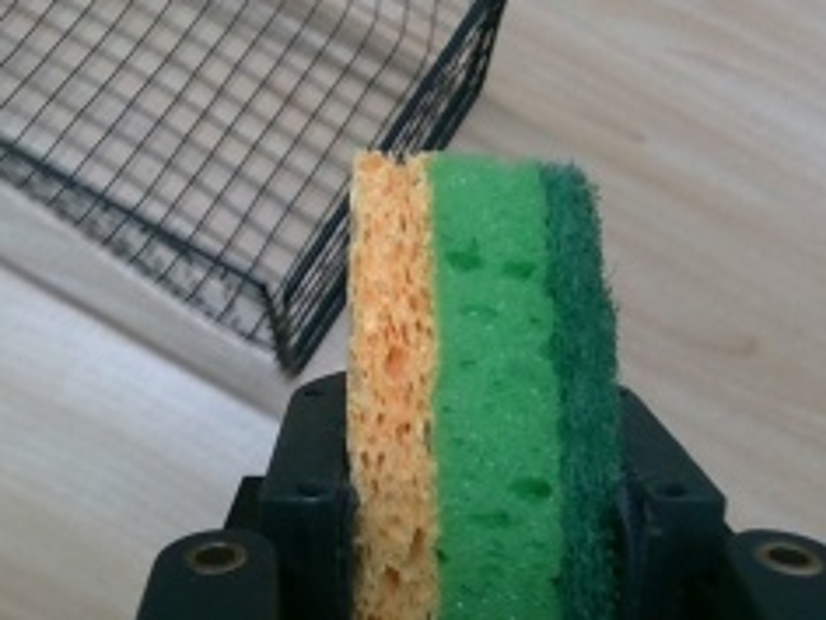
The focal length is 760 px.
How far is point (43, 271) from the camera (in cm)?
27.1
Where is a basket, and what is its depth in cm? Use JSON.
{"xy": [169, 96], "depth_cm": 29.5}
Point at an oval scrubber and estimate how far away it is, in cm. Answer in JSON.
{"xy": [484, 334], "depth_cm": 8.0}
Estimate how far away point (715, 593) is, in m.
0.073
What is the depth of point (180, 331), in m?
0.269
